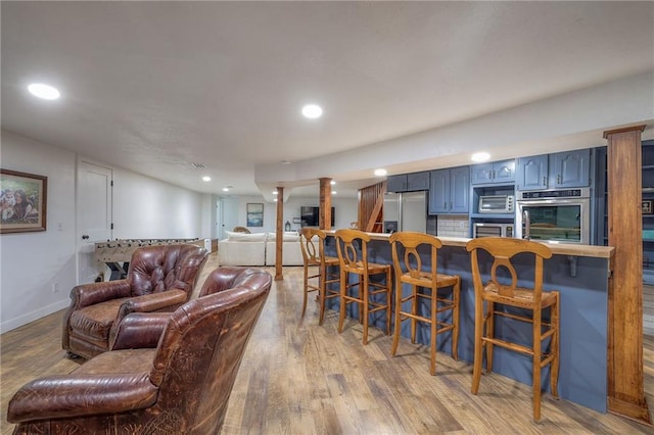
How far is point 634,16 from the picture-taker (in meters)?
1.30

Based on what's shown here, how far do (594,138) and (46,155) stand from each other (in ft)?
18.8

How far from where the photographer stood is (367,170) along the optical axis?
3805 mm

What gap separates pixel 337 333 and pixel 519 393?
1614 mm

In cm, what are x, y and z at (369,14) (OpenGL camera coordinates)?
(19, 91, -127)

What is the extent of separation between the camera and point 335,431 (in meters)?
1.63

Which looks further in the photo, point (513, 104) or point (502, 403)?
point (513, 104)

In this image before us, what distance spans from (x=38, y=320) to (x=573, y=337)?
5.30 meters

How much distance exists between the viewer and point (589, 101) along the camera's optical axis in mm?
2014

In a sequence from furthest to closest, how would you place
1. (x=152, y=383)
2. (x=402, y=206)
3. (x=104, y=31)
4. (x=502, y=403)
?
(x=402, y=206) > (x=502, y=403) > (x=104, y=31) > (x=152, y=383)

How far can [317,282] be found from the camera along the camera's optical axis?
16.5ft

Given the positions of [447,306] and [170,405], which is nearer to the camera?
[170,405]

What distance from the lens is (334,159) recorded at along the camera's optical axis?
416cm

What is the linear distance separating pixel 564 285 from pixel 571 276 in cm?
8

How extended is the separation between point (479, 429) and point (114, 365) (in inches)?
80.0

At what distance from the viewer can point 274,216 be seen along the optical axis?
36.9 ft

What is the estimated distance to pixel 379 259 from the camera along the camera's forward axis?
324 cm

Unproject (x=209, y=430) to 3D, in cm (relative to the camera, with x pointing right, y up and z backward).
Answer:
(-50, -92, -122)

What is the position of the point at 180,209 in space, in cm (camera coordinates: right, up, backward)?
(-423, 22, -818)

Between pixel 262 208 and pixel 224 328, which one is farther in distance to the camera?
pixel 262 208

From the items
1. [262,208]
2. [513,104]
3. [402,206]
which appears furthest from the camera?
[262,208]

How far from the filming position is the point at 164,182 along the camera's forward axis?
6984 millimetres

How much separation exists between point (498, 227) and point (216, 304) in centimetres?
390
